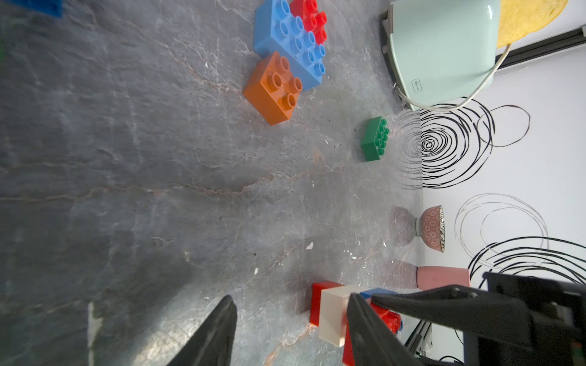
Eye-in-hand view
Query: How far must I translate sideways so my jaws align with the green brick at [375, 139]? Use inches. Count right as positive.
Result: 4.8
Query: Are my finger tips less than 2 inches off from the cream plastic brick at [334, 296]? Write 1 for yes and 0 for no.
Result: 0
Query: Please report the distance between the fingertips and the blue brick at [281, 36]. Use inches.
Result: 6.1
Query: What is the remaining forward travel for the fingers to reach the green brick at [375, 139]? Use inches.
Result: 8.8
Query: in the cam frame, jaws up or down toward the green brick at [375, 139]
Result: up
